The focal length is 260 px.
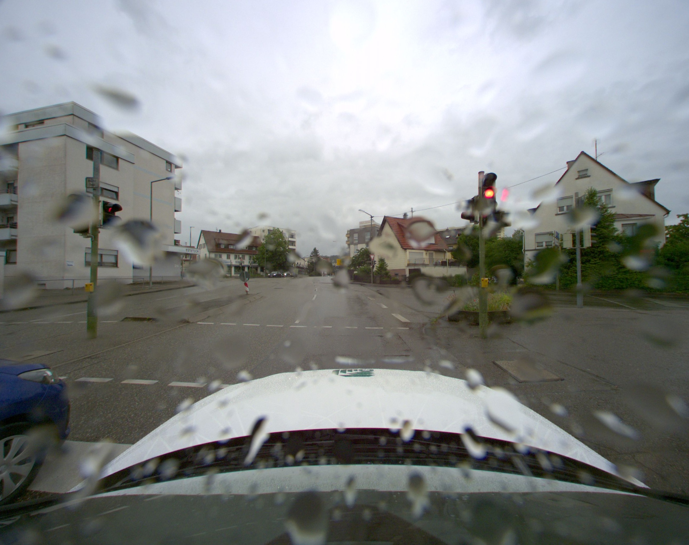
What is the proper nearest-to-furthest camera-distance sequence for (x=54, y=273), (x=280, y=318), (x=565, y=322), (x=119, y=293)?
(x=565, y=322), (x=280, y=318), (x=119, y=293), (x=54, y=273)

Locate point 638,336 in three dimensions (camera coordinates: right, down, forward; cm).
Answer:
(564, 126, 503)

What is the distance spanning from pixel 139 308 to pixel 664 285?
94.7ft

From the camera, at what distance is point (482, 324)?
6.45 meters

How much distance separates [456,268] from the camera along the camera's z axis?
32.2 m

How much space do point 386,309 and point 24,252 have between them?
29.8 metres

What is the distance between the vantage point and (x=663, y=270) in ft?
53.6

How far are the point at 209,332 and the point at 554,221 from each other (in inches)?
1062

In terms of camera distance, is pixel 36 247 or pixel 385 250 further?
pixel 385 250

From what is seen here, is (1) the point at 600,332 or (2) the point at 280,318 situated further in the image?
(2) the point at 280,318

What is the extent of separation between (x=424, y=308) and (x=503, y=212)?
593 cm

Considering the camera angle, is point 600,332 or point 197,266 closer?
point 600,332

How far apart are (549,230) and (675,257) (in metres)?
7.47

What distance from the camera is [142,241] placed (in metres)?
26.1

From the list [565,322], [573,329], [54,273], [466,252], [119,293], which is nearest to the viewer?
[573,329]

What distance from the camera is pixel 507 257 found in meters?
27.9

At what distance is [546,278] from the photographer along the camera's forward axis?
788 inches

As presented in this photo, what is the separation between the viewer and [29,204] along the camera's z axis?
68.3 ft

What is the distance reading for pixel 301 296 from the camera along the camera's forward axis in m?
15.4

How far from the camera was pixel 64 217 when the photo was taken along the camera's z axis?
2003 centimetres

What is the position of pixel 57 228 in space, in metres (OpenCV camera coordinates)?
(-22.70, -3.26, 20.08)

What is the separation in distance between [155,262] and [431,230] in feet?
113

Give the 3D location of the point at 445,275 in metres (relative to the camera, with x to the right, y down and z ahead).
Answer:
(11.71, 0.48, 31.35)
